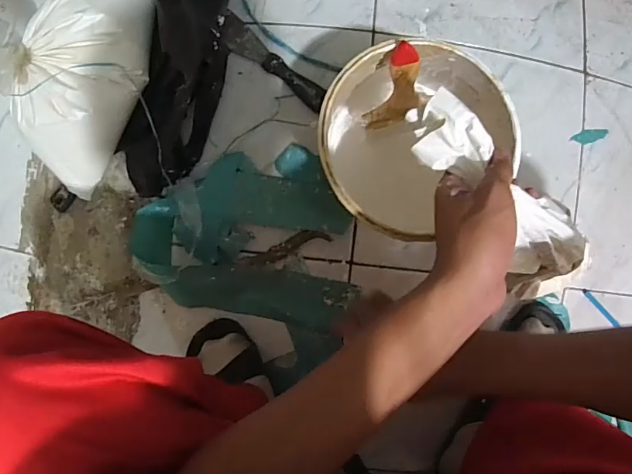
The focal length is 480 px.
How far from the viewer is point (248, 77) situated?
0.577 m

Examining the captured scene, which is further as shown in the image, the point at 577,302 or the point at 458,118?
the point at 577,302

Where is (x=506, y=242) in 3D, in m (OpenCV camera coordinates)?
(0.123, 0.002, 0.291)

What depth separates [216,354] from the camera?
1.941 feet

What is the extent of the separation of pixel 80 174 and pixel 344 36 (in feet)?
1.239

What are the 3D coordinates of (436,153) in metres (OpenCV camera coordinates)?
(0.090, -0.063, 0.346)

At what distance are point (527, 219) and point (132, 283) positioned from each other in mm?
499

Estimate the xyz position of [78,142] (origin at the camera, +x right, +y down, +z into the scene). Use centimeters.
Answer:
(-28.8, -11.9, 52.3)

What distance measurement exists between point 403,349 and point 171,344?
1.379 feet

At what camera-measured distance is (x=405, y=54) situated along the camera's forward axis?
388 millimetres

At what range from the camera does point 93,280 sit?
0.603 metres

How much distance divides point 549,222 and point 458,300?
0.136 meters

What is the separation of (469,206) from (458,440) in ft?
1.280

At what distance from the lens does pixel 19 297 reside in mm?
616

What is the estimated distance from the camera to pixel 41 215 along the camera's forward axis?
23.54 inches

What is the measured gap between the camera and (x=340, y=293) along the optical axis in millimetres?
599

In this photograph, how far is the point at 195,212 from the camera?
1.809 ft

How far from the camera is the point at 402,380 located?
285 millimetres

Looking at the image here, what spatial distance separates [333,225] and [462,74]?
249 millimetres

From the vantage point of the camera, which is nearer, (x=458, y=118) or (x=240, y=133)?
(x=458, y=118)
